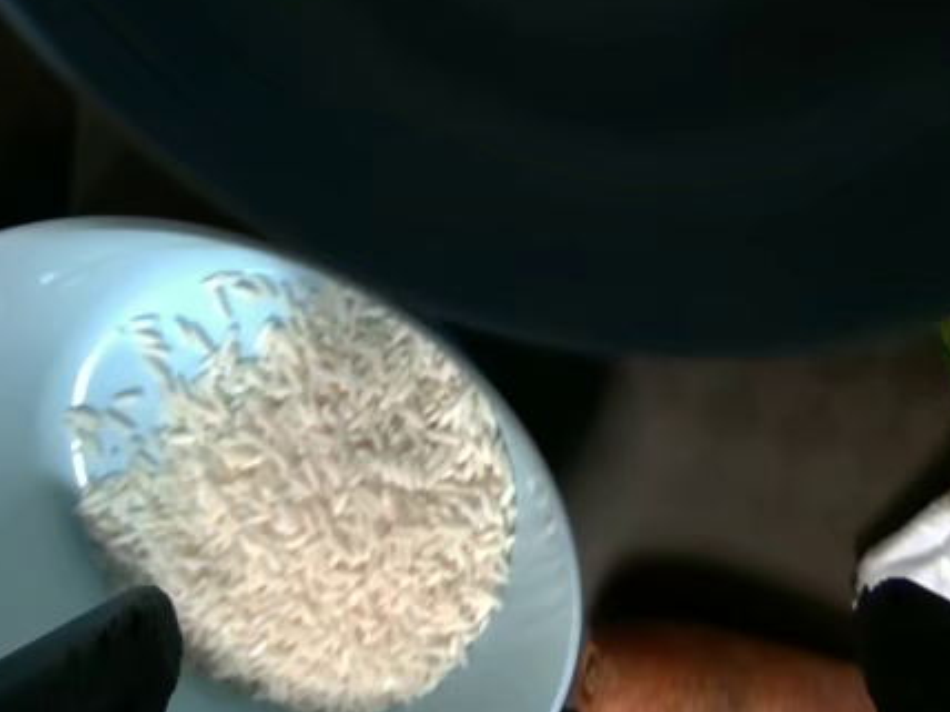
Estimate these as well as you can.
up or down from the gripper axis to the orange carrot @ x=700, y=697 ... down
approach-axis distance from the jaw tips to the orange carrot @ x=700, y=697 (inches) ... 1
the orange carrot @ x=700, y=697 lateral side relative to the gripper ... right
